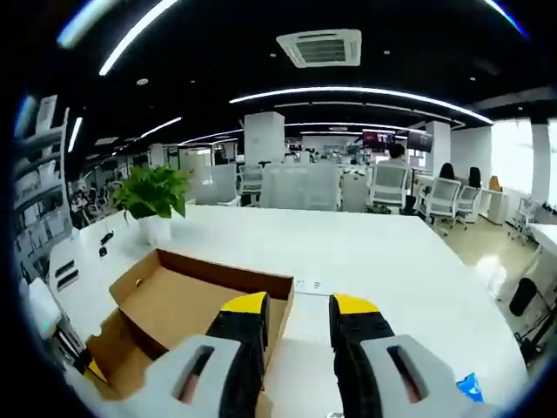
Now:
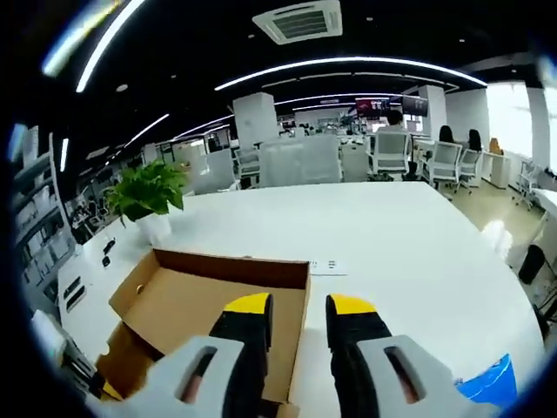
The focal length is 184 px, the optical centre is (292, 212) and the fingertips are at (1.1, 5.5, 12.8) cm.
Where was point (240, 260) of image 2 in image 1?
[235, 269]
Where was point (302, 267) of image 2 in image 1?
[288, 281]
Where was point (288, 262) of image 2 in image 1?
[277, 275]
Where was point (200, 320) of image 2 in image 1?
[196, 319]
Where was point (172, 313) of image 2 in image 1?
[169, 308]
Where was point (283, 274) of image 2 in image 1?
[271, 286]
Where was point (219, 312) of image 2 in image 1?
[216, 312]
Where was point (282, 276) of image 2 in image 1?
[270, 288]
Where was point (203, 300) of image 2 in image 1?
[198, 301]
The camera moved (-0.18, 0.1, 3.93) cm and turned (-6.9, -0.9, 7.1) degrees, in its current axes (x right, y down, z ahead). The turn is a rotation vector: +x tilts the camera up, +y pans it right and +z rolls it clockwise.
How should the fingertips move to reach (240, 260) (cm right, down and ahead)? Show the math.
Same point in image 1: (235, 269)
Lens distortion: small
Without the rotation = (235, 269) rotated by (6.9, 0.9, -7.1) degrees = (246, 251)
Shift in y = 251 − 260 = -9 px, too small to triangulate
Depth ≈ 22.8 cm
Right of the camera ≈ -6.8 cm
Down from the camera ≈ 6.3 cm
Offset = (right, down, depth) − fingertips = (-6.8, 6.3, 22.8) − (1.1, 5.5, 12.8) = (-7.9, 0.8, 10.0) cm
Between the fingers? no
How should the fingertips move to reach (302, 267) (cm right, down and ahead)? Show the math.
Same point in image 1: (288, 281)
Lens distortion: too large to triangulate
Depth ≈ 21.2 cm
Right of the camera ≈ 1.2 cm
Down from the camera ≈ 6.6 cm
Offset = (right, down, depth) − fingertips = (1.2, 6.6, 21.2) − (1.1, 5.5, 12.8) = (0.1, 1.1, 8.4) cm
Between the fingers? no
